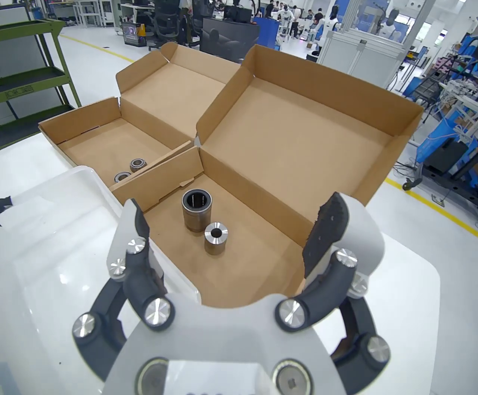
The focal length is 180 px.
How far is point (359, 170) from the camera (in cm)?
28.5
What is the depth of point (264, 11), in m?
3.484
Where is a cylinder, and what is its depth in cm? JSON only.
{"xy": [196, 214], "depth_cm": 28.5}
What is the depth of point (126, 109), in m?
0.506
